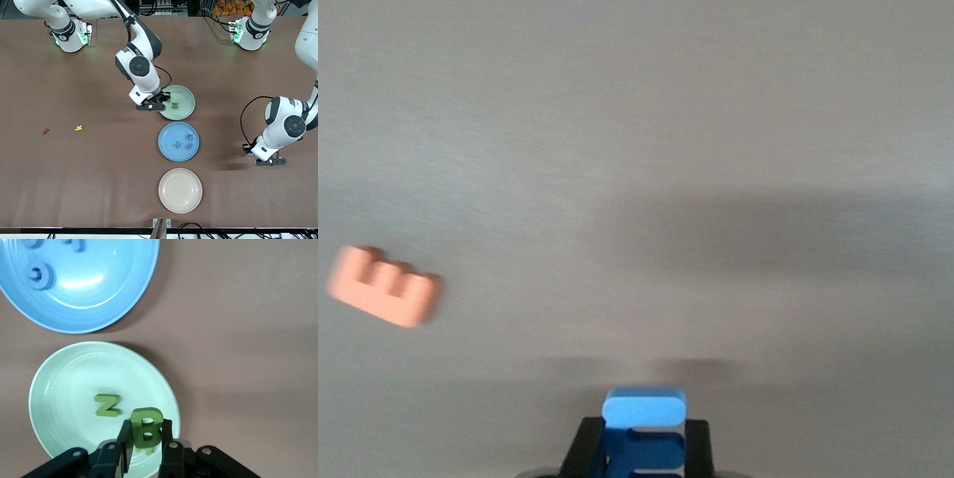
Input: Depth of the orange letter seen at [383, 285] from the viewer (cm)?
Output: 19.0 centimeters
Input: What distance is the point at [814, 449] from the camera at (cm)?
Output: 19.2 centimeters
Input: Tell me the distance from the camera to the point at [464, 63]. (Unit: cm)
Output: 19.1 centimeters
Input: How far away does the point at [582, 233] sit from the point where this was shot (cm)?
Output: 19.2 centimeters
